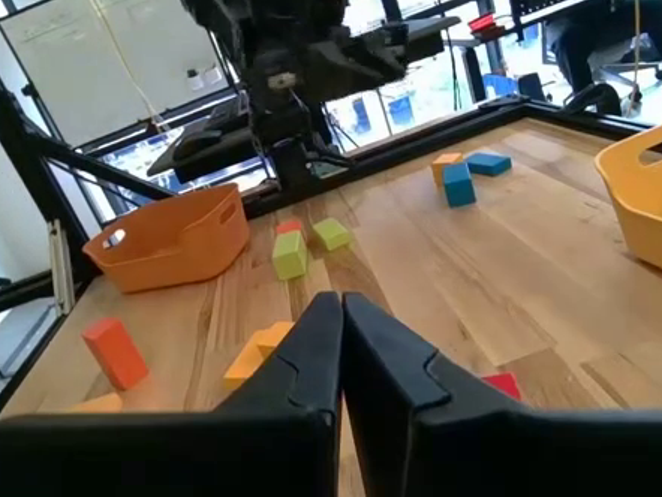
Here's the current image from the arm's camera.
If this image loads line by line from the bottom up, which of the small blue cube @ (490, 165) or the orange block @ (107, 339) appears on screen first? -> The orange block
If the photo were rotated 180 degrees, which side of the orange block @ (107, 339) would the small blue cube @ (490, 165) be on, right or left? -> Left
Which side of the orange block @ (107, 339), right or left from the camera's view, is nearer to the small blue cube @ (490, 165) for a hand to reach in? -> Right
